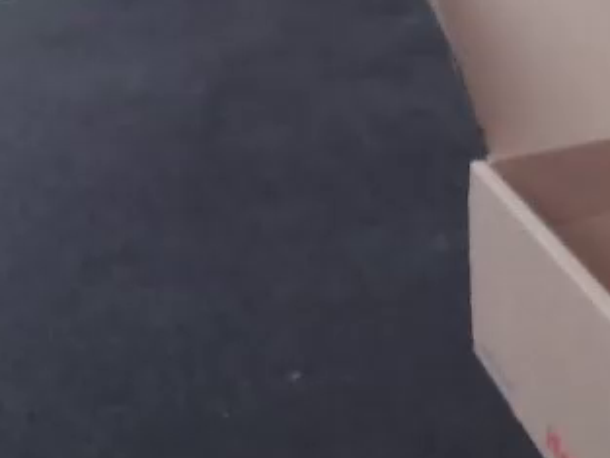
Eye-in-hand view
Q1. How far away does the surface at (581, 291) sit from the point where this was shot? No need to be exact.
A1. 323 mm

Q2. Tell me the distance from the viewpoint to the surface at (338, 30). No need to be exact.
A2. 779 mm

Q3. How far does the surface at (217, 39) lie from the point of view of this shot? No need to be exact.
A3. 781 mm

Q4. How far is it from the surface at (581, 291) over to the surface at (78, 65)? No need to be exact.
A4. 521 mm

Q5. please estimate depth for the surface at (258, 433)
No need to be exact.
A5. 409 mm

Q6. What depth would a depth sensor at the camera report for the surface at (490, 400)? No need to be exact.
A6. 414 mm

